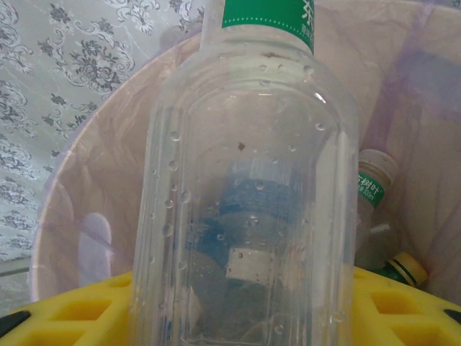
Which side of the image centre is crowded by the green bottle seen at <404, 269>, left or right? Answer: right
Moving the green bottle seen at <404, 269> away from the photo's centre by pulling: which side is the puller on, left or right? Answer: right
